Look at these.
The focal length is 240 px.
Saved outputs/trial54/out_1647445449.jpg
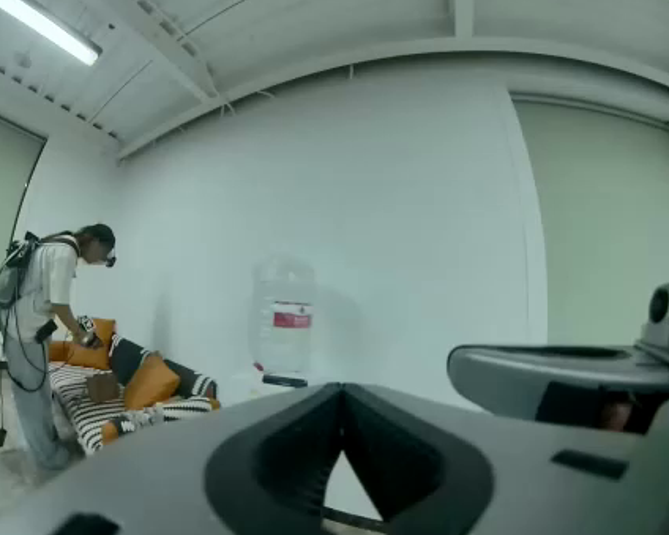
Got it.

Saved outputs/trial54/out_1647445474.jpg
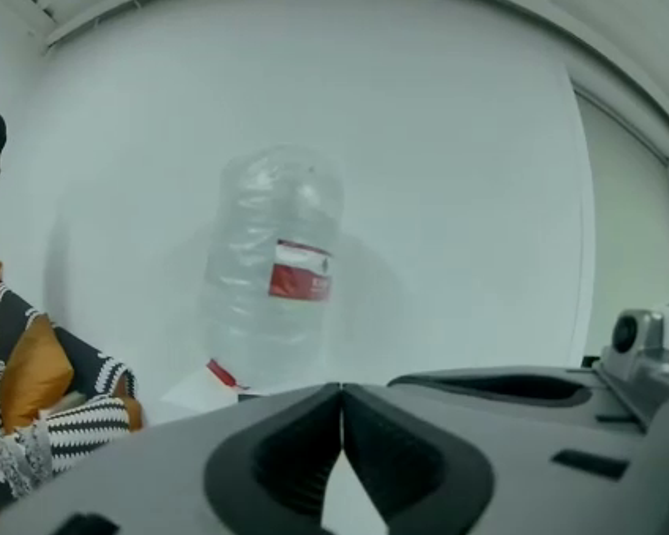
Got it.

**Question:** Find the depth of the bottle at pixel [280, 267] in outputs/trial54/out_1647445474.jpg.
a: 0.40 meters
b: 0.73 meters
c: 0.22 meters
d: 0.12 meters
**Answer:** a: 0.40 meters

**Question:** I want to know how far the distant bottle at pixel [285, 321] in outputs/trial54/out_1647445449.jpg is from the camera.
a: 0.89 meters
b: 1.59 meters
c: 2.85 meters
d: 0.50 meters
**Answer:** a: 0.89 meters

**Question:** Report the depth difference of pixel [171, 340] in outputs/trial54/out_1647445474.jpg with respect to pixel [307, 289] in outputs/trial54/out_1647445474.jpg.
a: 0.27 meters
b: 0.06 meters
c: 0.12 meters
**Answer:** a: 0.27 meters

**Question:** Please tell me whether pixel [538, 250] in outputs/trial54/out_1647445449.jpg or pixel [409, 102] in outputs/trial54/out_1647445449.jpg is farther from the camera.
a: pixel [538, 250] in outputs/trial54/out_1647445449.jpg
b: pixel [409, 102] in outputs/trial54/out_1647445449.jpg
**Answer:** b: pixel [409, 102] in outputs/trial54/out_1647445449.jpg

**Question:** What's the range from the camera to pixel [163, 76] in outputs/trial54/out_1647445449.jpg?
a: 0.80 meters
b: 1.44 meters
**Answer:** b: 1.44 meters

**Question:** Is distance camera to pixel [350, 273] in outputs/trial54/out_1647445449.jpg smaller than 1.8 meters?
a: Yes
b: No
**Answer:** a: Yes

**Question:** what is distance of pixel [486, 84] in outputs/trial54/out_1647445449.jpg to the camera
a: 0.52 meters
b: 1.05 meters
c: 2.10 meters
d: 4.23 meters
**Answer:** b: 1.05 meters

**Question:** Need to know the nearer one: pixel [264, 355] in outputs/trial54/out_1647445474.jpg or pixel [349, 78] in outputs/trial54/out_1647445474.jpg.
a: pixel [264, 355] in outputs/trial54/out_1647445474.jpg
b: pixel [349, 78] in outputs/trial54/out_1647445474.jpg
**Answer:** a: pixel [264, 355] in outputs/trial54/out_1647445474.jpg

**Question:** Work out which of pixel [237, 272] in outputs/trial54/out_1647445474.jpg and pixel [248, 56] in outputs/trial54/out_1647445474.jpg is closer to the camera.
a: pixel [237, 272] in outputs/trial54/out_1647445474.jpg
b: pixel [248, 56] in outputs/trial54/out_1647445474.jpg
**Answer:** a: pixel [237, 272] in outputs/trial54/out_1647445474.jpg

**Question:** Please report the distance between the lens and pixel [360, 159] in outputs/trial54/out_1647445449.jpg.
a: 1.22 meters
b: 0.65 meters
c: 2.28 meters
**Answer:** a: 1.22 meters

